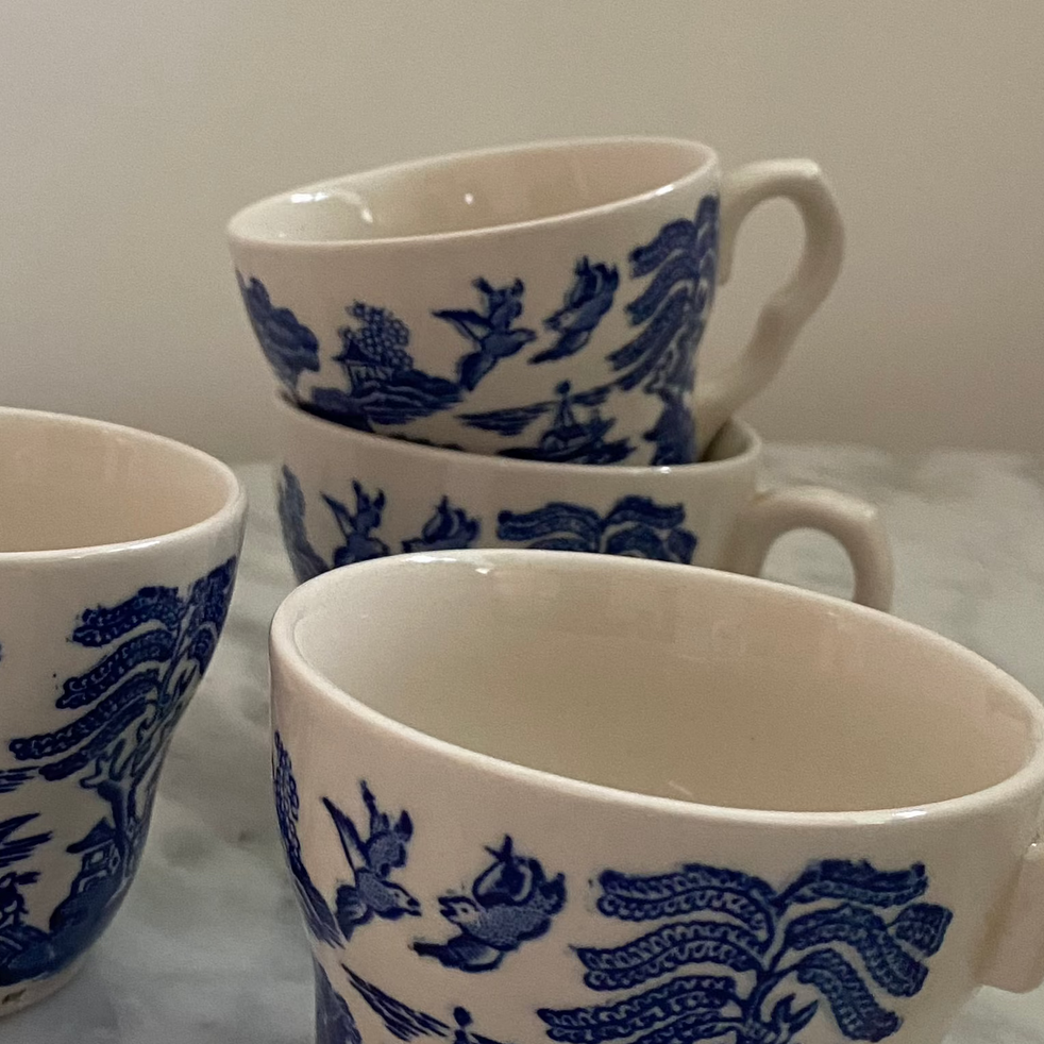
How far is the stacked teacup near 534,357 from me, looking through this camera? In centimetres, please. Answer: 41.0 cm
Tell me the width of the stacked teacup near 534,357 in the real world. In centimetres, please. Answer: 8.2 cm
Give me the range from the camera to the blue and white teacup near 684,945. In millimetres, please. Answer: 272 mm
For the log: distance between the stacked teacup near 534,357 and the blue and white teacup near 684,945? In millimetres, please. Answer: 151 mm
